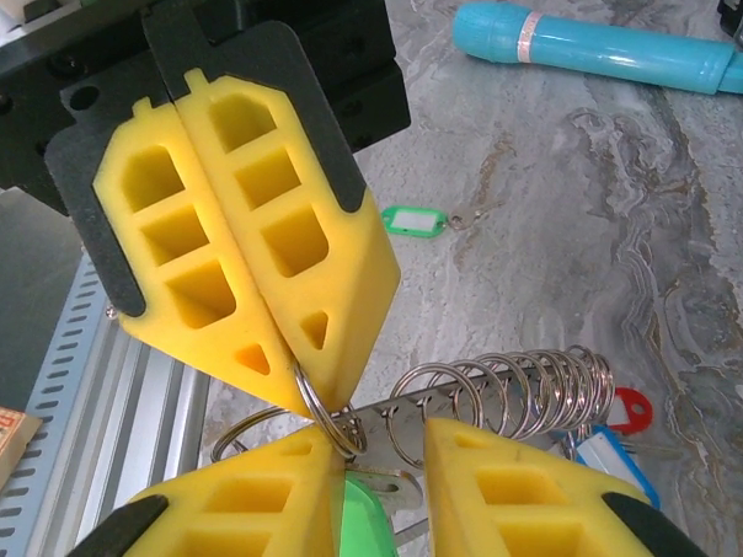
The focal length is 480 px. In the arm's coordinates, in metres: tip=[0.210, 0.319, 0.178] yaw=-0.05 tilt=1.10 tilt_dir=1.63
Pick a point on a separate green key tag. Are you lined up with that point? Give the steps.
Separate green key tag: pixel (411, 221)
Spot straight below the gripper: (460, 544)
Error right in the image ≈ -0.013 m
Error up in the image ≈ 0.194 m
Image right, in the arm's axes = (cos(yaw), sin(yaw)) = (cos(-0.05), sin(-0.05)) = (0.999, -0.050)
Image up, in the arm's axes = (-sin(yaw), cos(yaw)) = (0.050, 0.999)
Move = error right · image right + error up · image up = -0.013 · (0.999, -0.050) + 0.194 · (0.050, 0.999) = (-0.003, 0.194) m
New position = tip + move = (0.210, 0.319) + (-0.003, 0.194) = (0.207, 0.513) m
Distance to move = √((-0.003)² + 0.194²) = 0.194 m
Lined up (within 0.02 m)? 0.194 ≥ 0.02, so no
